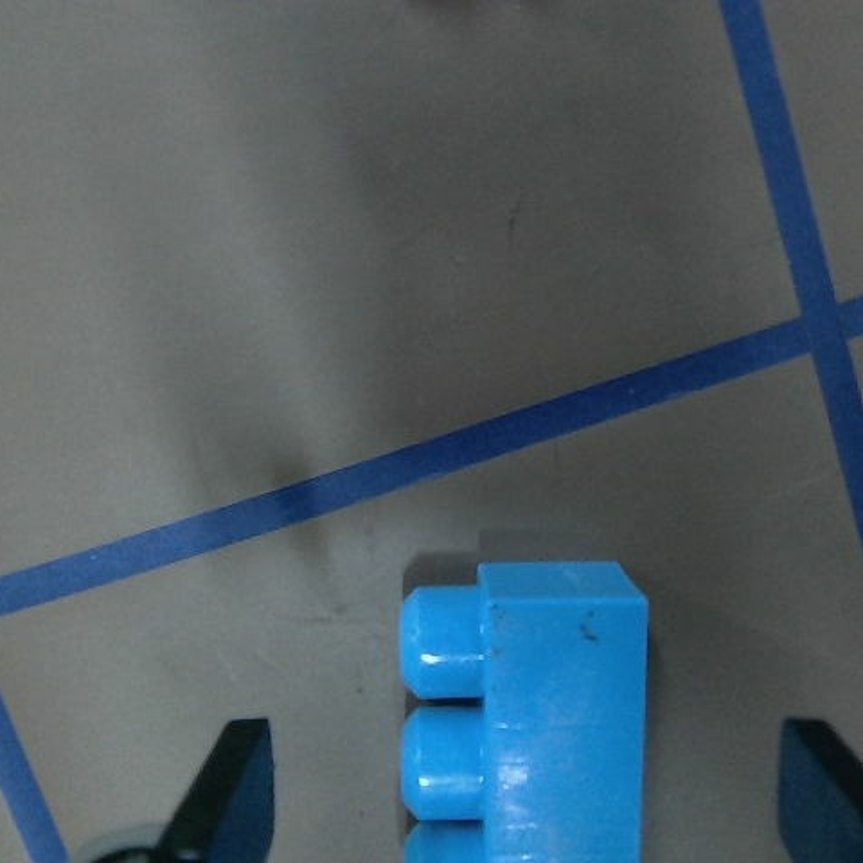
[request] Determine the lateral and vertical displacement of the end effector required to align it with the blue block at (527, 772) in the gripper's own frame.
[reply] 0.002m to the right; 0.025m down
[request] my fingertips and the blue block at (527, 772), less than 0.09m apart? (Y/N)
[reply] Y
